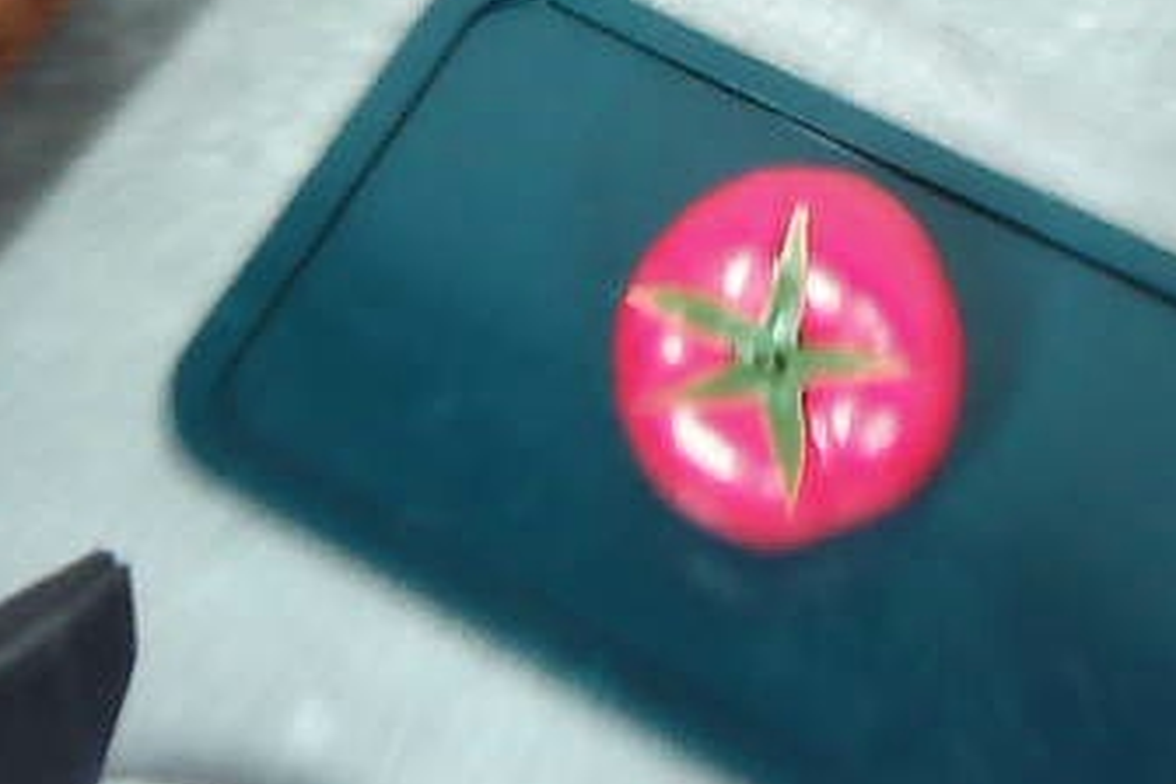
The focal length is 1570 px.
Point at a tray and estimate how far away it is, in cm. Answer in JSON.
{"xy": [425, 330], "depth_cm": 39.1}
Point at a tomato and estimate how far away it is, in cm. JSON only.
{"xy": [789, 355], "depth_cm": 31.4}
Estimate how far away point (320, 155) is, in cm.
41.1
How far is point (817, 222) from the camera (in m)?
0.323
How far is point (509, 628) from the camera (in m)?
0.361
